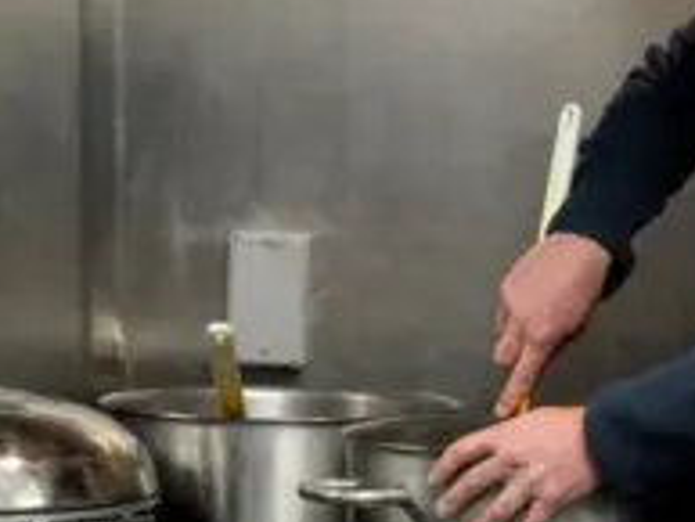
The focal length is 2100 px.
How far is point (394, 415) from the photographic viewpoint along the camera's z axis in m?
1.95

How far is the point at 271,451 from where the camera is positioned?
1.78 m

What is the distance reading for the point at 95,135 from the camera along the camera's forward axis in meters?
2.29

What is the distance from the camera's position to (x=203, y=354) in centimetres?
230

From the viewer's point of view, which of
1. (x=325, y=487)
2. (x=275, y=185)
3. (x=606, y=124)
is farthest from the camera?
(x=275, y=185)

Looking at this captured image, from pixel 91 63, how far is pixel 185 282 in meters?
0.26

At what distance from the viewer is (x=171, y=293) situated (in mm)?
2297

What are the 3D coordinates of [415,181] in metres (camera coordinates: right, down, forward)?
(0.07, -0.09, 2.28)

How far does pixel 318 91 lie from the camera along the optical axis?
7.48ft

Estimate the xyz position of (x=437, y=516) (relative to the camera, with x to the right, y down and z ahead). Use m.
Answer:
(0.07, 0.19, 1.59)

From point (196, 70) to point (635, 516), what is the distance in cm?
87

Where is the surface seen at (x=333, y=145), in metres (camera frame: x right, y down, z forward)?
(-0.02, -0.13, 2.28)

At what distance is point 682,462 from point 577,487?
8 cm

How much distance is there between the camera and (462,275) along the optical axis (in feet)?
7.50

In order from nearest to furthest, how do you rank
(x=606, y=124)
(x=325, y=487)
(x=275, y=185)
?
(x=325, y=487) < (x=606, y=124) < (x=275, y=185)

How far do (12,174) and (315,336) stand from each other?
377 millimetres

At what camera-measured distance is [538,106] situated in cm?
227

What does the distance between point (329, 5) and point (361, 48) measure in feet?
0.19

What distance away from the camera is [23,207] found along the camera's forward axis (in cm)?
230

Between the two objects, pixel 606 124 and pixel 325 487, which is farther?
pixel 606 124

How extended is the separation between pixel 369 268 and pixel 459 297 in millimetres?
103

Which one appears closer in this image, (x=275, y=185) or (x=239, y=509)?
(x=239, y=509)
